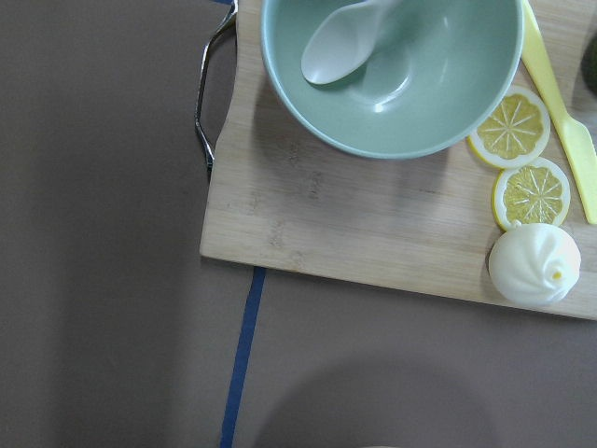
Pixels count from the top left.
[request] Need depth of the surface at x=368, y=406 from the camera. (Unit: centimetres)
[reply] 33.0 centimetres
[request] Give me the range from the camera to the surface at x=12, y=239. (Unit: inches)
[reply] 11.8 inches
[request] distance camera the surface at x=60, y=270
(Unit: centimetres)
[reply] 30.3 centimetres
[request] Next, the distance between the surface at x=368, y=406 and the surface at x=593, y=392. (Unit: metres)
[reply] 0.182 metres
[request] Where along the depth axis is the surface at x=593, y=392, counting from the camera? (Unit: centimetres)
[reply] 34.1 centimetres
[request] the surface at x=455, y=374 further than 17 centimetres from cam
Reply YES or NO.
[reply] YES
